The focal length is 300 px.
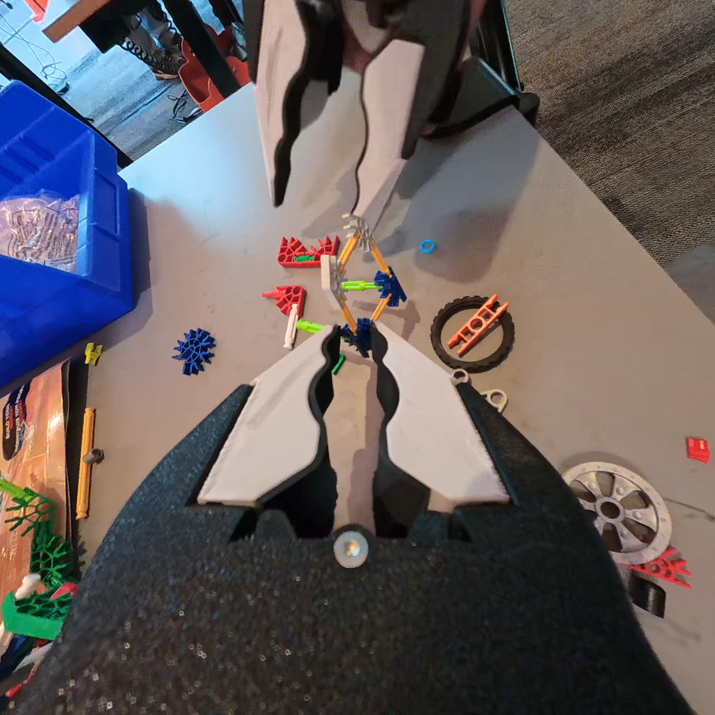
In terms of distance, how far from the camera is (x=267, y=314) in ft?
0.754

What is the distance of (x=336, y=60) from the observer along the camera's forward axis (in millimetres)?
173

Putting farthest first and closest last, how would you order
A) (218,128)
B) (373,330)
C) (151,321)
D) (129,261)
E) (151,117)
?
1. (151,117)
2. (218,128)
3. (129,261)
4. (151,321)
5. (373,330)

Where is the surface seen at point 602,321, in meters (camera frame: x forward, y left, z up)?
(0.156, -0.127, 0.019)

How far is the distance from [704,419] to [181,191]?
43.5cm

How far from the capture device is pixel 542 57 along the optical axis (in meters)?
1.101

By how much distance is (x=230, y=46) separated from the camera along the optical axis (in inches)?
55.88

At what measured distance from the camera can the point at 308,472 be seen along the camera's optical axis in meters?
0.068

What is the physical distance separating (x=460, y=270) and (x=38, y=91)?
141.0 centimetres

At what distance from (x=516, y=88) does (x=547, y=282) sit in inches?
7.96

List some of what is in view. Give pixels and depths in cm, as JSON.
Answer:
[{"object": "grey table", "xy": [542, 240], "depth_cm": 17.9}]

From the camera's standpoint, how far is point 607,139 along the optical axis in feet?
3.048

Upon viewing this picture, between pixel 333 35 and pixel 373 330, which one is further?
pixel 333 35

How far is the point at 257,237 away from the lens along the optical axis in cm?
25.9

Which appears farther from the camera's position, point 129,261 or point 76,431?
point 129,261

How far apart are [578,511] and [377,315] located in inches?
4.51

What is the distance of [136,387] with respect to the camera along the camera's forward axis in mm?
252

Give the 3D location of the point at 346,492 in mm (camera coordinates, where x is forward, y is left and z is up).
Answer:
(172, 7, -78)
